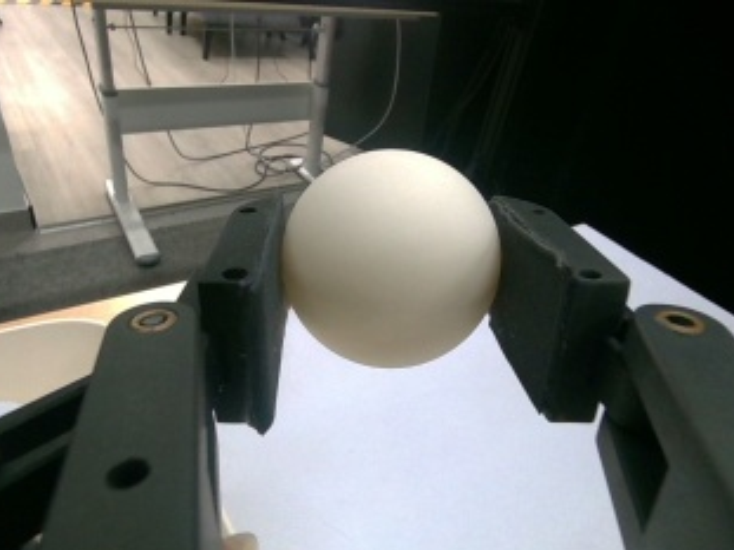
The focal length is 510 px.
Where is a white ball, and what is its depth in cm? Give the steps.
Location: (390, 253)
Edges: (284, 259), (499, 259)
Size in pixels = 499 - 284 = 215 px
Actual size ≈ 4.4 cm
Distance = focal length · actual size / size in pixels = 510 · 4.4 / 215 = 10.4 cm
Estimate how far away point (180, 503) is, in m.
0.049
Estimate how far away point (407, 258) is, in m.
0.100
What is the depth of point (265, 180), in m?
2.255
